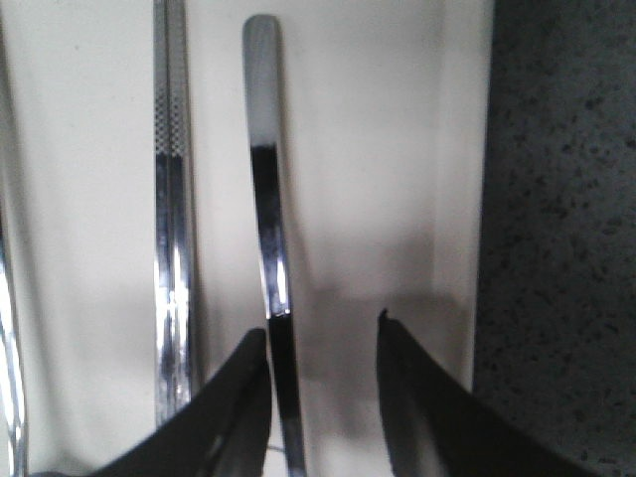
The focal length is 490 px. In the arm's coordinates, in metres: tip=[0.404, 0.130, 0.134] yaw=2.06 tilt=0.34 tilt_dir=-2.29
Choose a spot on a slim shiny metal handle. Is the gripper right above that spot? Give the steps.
Slim shiny metal handle: at (173, 183)
Spot straight below the gripper: (335, 340)
Gap right in the image: about -0.042 m
Gap up in the image: about 0.044 m
Image right, in the arm's axes = (cos(yaw), sin(yaw)) = (cos(2.06), sin(2.06)) = (-0.470, 0.883)
Image up, in the arm's axes = (-sin(yaw), cos(yaw)) = (-0.883, -0.470)
Move = gap right * image right + gap up * image up = -0.042 * (-0.470, 0.883) + 0.044 * (-0.883, -0.470) = (-0.019, -0.058) m
Target = tip + move = (0.404, 0.130) + (-0.019, -0.058) = (0.385, 0.072) m
Length of the move = sqrt((-0.019)^2 + (-0.058)^2) = 0.061 m
Lined up (within 0.02 m)? 0.061 >= 0.02, so no
